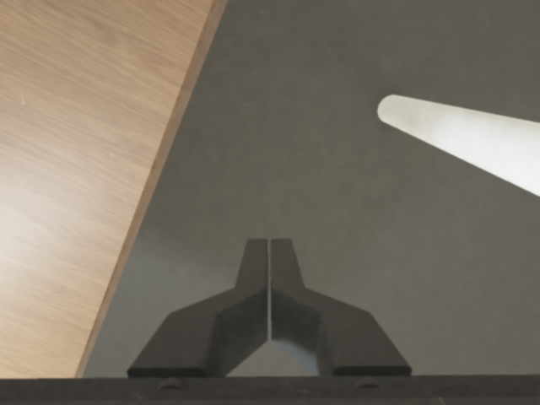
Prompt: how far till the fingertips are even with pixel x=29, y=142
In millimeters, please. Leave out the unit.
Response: 141

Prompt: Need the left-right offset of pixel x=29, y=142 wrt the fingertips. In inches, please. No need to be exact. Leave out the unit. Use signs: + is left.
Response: +8

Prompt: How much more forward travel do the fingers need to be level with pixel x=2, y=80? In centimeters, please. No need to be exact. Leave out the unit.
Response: 14

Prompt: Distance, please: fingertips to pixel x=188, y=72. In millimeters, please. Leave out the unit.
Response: 162

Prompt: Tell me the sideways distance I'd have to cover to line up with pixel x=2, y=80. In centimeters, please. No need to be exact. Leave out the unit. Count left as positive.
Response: +20

